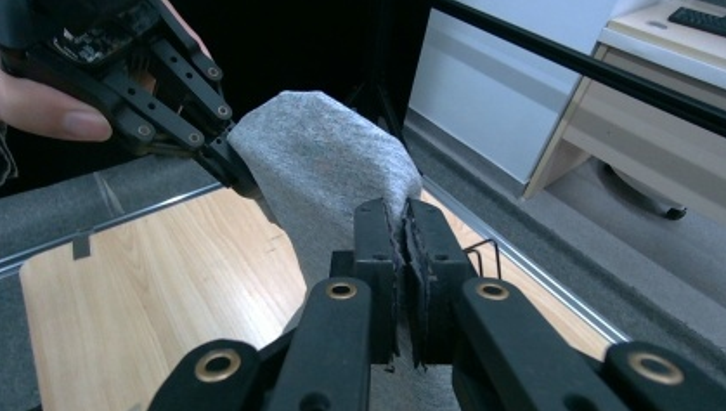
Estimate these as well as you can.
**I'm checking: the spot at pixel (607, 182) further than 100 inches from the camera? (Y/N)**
N.

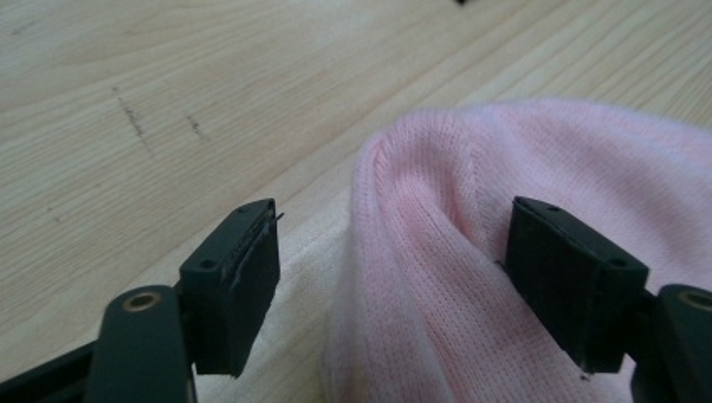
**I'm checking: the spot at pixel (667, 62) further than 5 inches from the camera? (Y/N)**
Y.

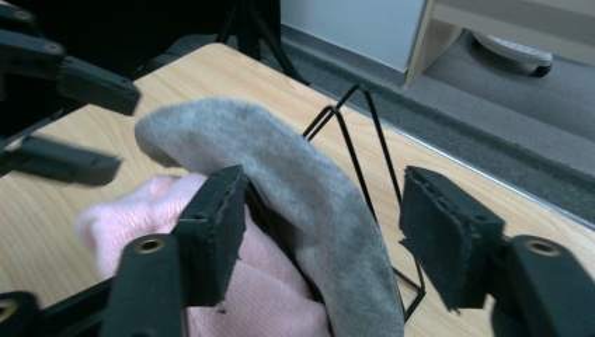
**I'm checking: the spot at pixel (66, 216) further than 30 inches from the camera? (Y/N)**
N.

